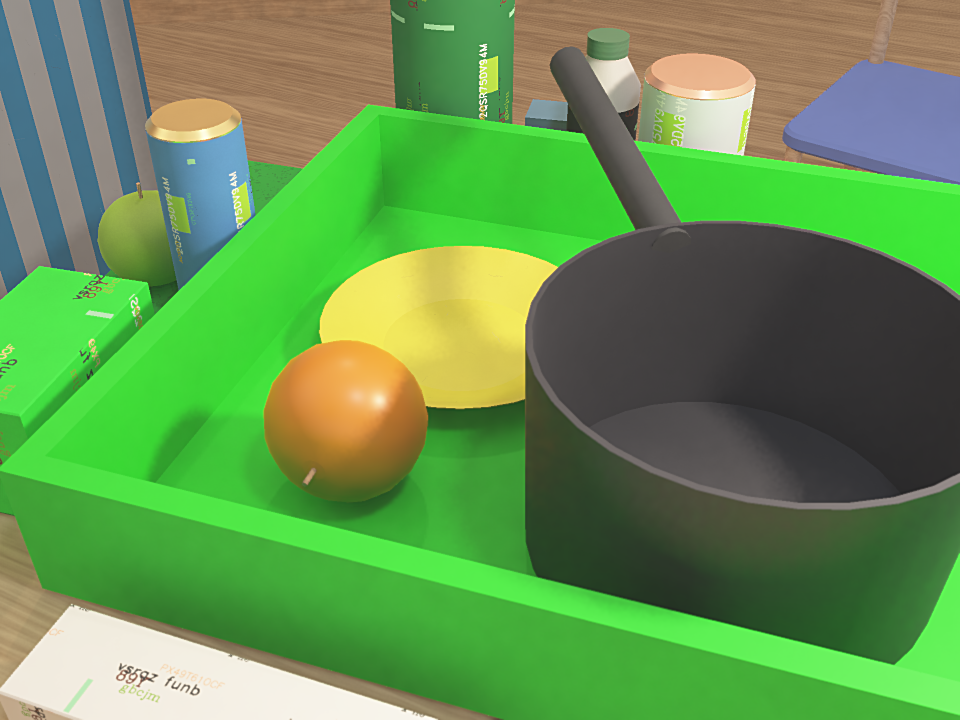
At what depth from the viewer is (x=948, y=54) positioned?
10.665ft

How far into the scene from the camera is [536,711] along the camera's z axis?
417mm

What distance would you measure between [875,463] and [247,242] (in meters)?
0.359

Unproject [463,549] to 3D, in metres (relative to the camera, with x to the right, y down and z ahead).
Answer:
(-0.008, 0.091, 0.498)

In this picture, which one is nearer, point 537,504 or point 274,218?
point 537,504

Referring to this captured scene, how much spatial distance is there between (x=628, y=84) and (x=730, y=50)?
2739mm

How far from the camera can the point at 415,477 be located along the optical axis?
538 millimetres

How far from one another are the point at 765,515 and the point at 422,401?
19.6 cm

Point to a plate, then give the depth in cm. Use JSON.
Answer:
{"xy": [445, 319], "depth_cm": 64.6}

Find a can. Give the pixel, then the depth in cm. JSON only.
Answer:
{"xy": [200, 179], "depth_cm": 58.0}

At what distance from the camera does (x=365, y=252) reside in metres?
0.717

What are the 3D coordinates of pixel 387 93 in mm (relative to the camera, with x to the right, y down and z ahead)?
(-268, -771, 3002)

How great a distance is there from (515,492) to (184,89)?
2781 mm

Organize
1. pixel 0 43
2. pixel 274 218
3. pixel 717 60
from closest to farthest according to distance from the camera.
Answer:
pixel 274 218 < pixel 717 60 < pixel 0 43

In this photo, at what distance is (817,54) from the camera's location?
325.0cm

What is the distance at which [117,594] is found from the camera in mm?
465

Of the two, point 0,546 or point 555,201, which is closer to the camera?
point 0,546

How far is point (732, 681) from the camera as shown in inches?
14.54

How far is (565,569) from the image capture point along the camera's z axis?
1.449ft
